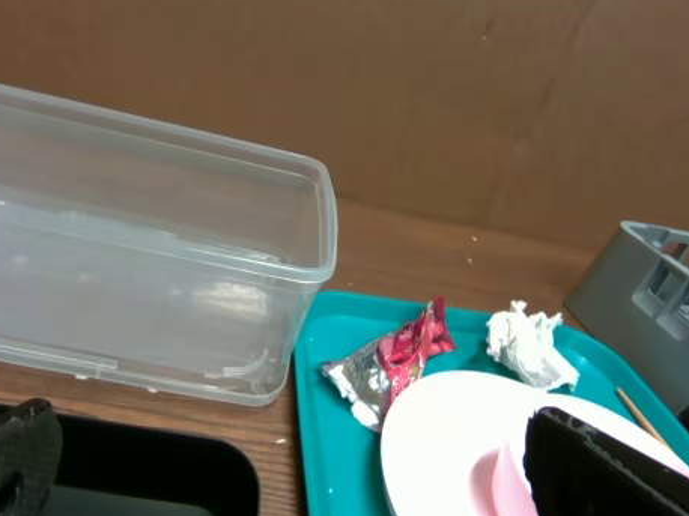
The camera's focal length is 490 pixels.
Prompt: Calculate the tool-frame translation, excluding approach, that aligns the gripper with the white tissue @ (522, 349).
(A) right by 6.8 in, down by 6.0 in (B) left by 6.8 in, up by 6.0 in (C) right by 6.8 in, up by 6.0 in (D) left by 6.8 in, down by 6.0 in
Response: A

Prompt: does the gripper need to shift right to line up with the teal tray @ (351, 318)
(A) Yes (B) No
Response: A

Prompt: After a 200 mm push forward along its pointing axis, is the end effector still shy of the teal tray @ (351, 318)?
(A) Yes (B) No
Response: A

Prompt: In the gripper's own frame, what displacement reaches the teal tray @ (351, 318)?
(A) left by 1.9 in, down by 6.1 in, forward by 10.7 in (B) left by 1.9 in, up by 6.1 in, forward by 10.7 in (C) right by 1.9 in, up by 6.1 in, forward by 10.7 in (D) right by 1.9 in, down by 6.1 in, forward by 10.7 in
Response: D

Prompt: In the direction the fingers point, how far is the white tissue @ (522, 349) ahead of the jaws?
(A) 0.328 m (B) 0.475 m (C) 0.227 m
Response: C

